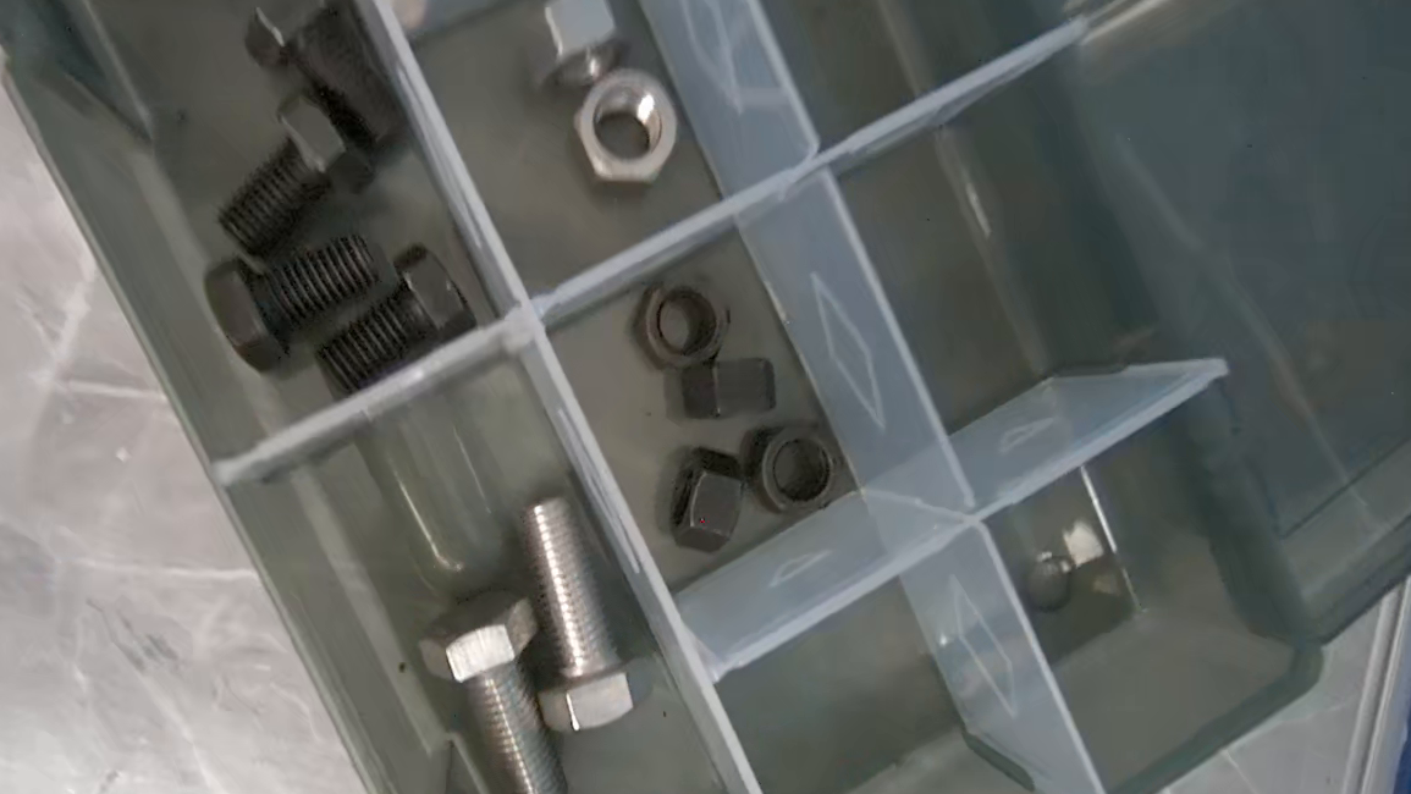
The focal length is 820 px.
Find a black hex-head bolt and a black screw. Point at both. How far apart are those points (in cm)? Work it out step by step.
Black hex-head bolt: pixel (263, 305), depth ≈ 17.7 cm
Black screw: pixel (425, 310), depth ≈ 18.2 cm
Difference across the image ≈ 3.4 cm
Depth difference = 18.2 - 17.7 = 0.5 cm
Total distance = sqrt(difference across the image^2 + depth difference^2) = sqrt(3.4^2 + 0.5^2) = 3.4 cm
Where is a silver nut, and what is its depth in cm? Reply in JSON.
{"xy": [580, 21], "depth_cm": 18.0}
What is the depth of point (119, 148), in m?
0.176
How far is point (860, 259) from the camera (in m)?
0.157
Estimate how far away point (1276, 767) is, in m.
0.244
